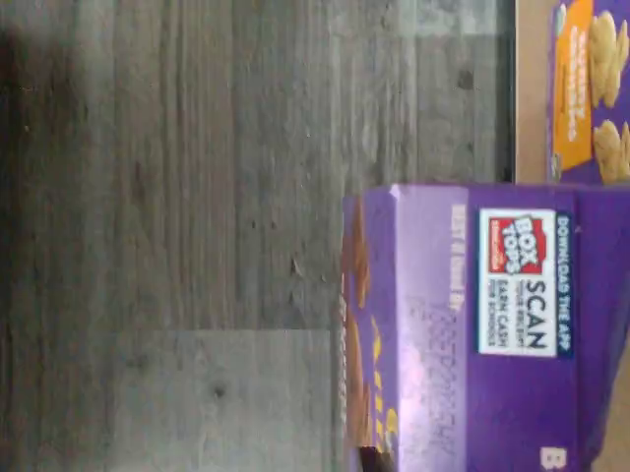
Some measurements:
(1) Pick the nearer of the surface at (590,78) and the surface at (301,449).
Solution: Between the surface at (590,78) and the surface at (301,449), the one that comes first in depth is the surface at (590,78).
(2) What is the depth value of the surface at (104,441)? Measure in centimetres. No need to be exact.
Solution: From where the picture was taken, the surface at (104,441) is about 51 cm away.
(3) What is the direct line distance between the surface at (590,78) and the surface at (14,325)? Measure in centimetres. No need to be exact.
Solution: Measured in 3D, the distance from the surface at (590,78) to the surface at (14,325) is 48 cm.
